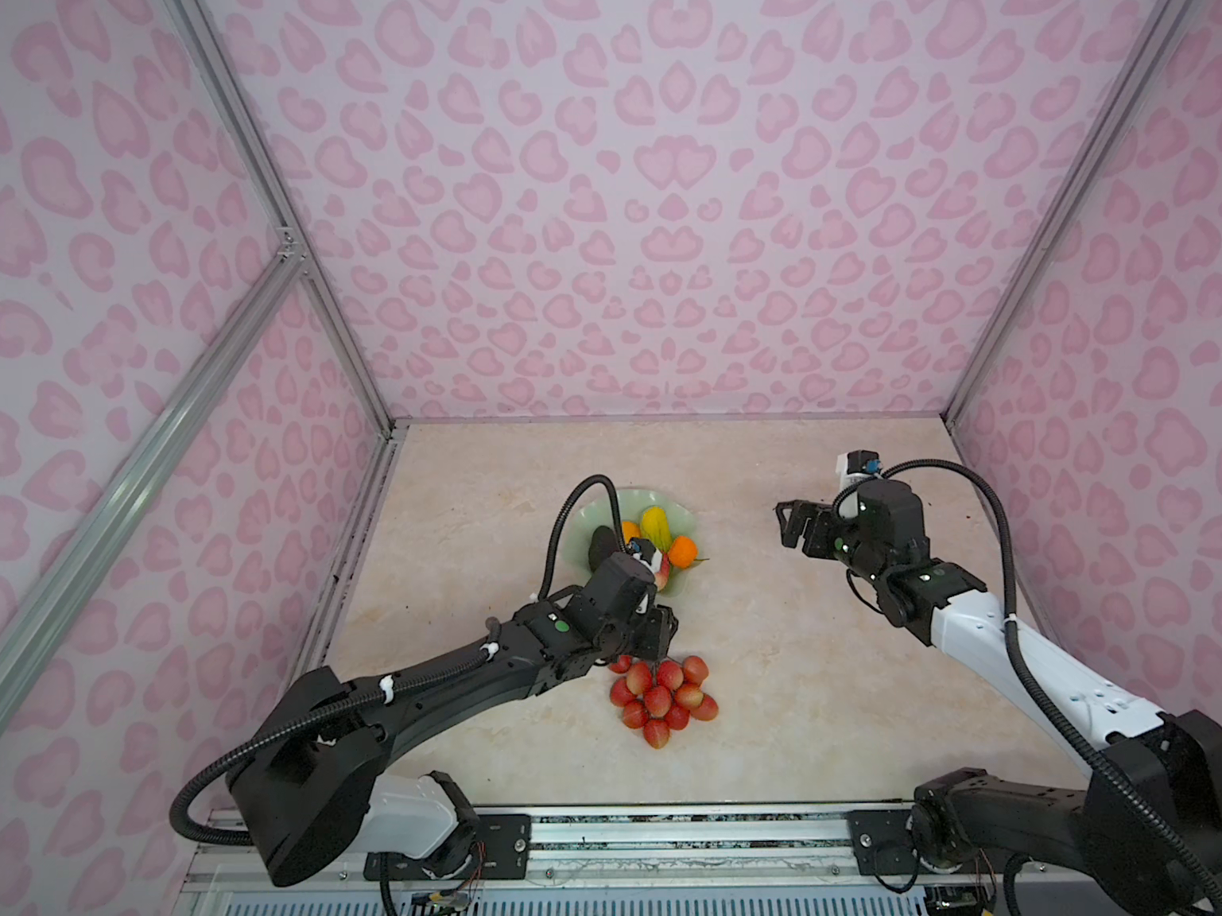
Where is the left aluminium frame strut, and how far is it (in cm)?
(285, 262), 90.9 cm
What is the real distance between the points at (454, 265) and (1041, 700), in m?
0.978
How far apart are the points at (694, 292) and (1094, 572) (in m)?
0.774
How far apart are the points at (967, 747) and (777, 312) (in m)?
0.750
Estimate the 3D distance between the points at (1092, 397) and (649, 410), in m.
0.755
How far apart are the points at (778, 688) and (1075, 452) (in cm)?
60.6
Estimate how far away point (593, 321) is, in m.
1.093
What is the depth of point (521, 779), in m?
0.807
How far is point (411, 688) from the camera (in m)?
0.480
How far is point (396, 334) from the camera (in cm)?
111.0
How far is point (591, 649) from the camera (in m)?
0.623
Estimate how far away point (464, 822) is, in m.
0.642
